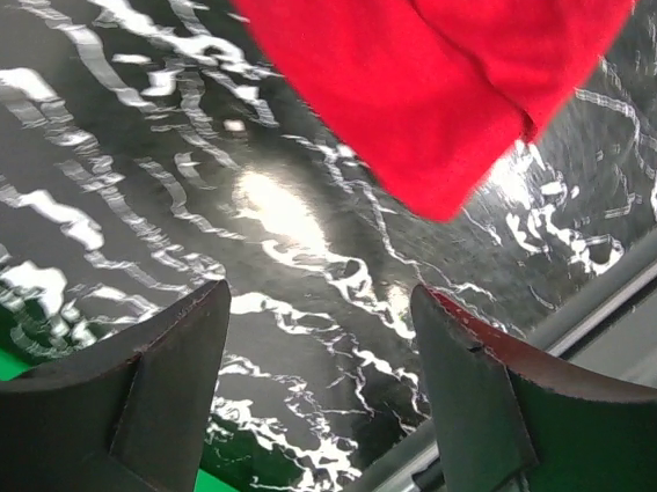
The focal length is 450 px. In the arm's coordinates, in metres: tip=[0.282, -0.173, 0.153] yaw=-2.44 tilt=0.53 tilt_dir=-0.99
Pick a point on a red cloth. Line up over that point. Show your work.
Red cloth: pixel (433, 59)
Spot straight below the gripper: (306, 189)
Error right in the image ≈ 0.075 m
Error up in the image ≈ 0.079 m
Image right, in the arm's axes = (cos(yaw), sin(yaw)) = (cos(-2.44), sin(-2.44)) = (-0.764, -0.645)
Image up, in the arm's axes = (-sin(yaw), cos(yaw)) = (0.645, -0.764)
Move = error right * image right + error up * image up = 0.075 * (-0.764, -0.645) + 0.079 * (0.645, -0.764) = (-0.006, -0.109) m
Goal = tip + move = (0.282, -0.173) + (-0.006, -0.109) = (0.276, -0.282) m
Distance to move = sqrt((-0.006)^2 + (-0.109)^2) = 0.109 m
Lined up already (within 0.02 m)? 0.109 >= 0.02, so no
